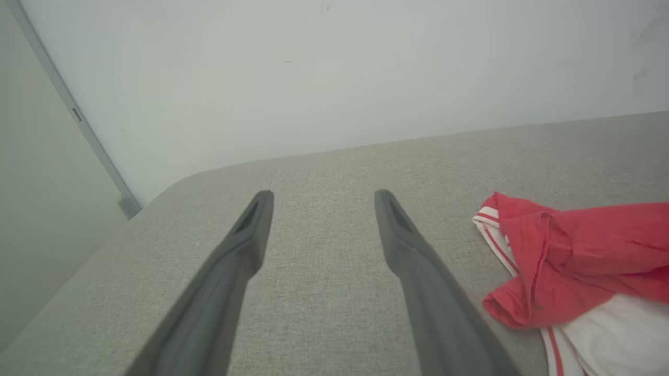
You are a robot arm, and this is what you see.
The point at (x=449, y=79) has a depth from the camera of 24.1 inches.
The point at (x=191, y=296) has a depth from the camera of 2.5 inches.
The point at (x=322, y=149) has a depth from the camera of 28.1 inches.
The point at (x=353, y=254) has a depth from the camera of 10.1 inches.
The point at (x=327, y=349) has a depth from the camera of 7.6 inches.
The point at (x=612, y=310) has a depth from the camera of 6.9 inches.
